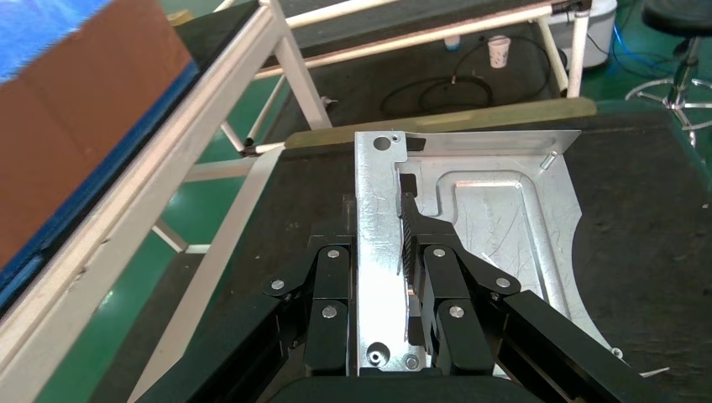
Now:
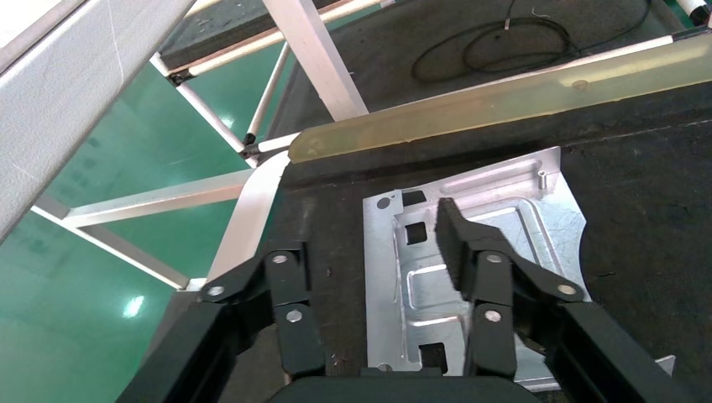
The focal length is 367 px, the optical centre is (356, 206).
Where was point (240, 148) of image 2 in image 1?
[240, 148]
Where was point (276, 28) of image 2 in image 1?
[282, 64]
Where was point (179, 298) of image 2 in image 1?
[178, 260]
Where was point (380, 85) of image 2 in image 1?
[357, 112]
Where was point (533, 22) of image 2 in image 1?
[472, 80]
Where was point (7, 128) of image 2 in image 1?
[208, 116]
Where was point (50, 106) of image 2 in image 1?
[216, 110]
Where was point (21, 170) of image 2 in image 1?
[209, 128]
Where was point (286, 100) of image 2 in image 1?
[281, 115]
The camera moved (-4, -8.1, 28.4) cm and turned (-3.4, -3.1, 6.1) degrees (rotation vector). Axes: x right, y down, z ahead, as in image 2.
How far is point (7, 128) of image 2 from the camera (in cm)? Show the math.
Match in image 1: (208, 116)
Lens distortion: small
Corrected for the turn = (208, 116) rotated by (3.4, 3.1, -6.1) degrees = (219, 110)
Disparity in x = 219 - 7 = 212 px
Pixels from centre = 219 - 356 = -137 px
Depth = (focal length * move right - pixels from centre * move ahead) / disparity = (367 * (-4) - (-137) * 28.4) / 212 = (-1468 - (-3890.8)) / 212 = 2422.8 / 212 = 11.4 cm
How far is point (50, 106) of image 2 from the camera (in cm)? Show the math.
Match in image 1: (216, 110)
Lens distortion: small
Corrected for the turn = (216, 110) rotated by (3.4, 3.1, -6.1) degrees = (226, 103)
Disparity in x = 226 - 50 = 176 px
Pixels from centre = 226 - 356 = -130 px
Depth = (focal length * move right - pixels from centre * move ahead) / disparity = (367 * (-4) - (-130) * 28.4) / 176 = (-1468 - (-3692)) / 176 = 2224 / 176 = 12.6 cm
